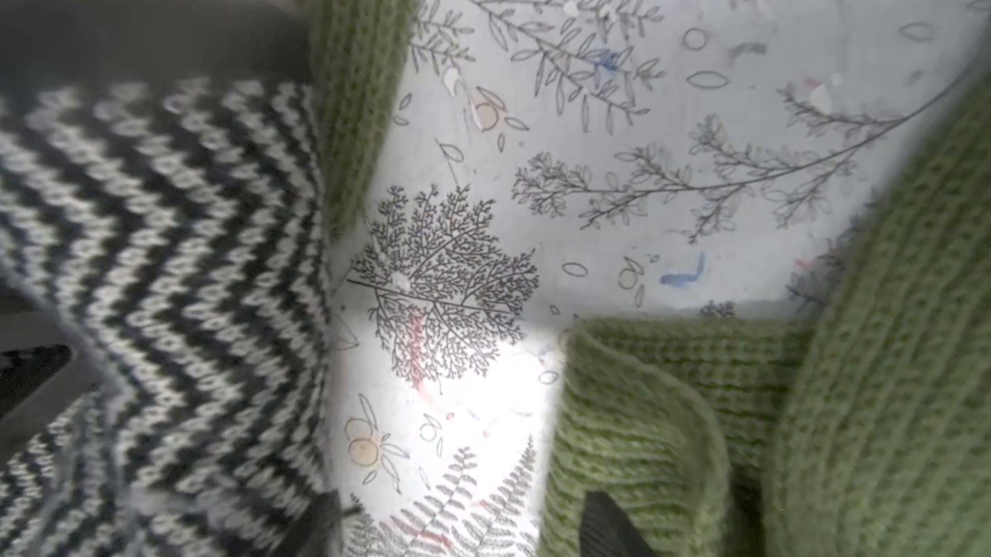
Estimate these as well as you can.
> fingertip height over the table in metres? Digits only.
0.060
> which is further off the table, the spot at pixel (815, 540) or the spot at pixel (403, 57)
spot at pixel (815, 540)
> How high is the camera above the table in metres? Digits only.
0.144
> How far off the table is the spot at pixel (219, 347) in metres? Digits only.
0.057
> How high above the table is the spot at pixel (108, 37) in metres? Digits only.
0.066
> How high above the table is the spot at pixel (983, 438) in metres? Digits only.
0.026
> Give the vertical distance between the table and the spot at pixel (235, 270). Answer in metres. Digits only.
0.055
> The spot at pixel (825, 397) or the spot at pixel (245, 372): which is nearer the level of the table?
spot at pixel (825, 397)
